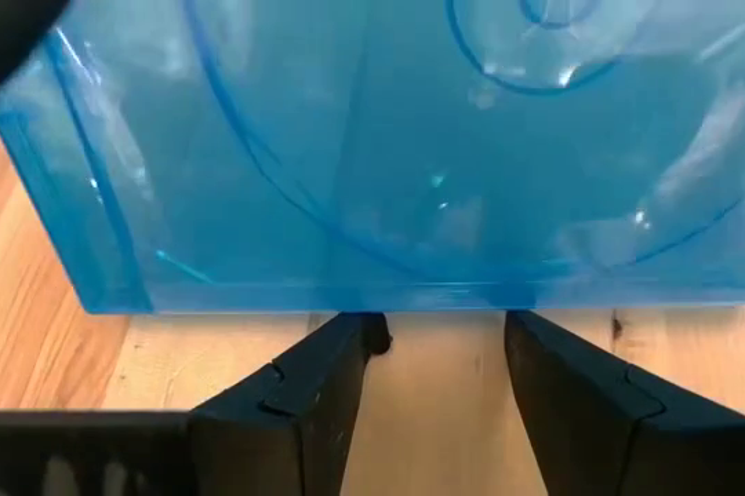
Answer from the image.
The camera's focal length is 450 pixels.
Could you work out how far sideways the hand has to go to line up with the blue case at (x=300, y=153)?
Answer: left: 1.4 in
How far away along the pointing direction is the blue case from the gripper fingertips?
Answer: 1.0 in
